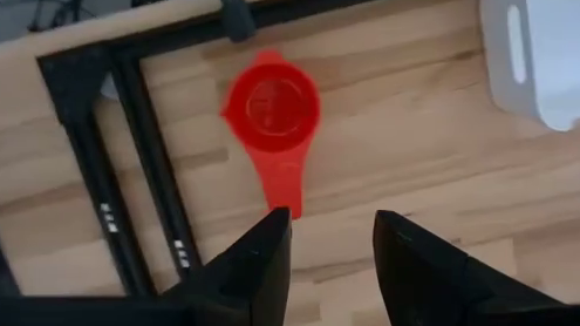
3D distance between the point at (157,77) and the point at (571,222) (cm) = 42.1
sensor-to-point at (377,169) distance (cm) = 35.7
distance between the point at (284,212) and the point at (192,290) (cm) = 4.4
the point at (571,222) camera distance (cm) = 36.4
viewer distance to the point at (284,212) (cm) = 10.3
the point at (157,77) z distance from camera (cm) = 34.4
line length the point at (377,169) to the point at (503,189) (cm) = 12.5
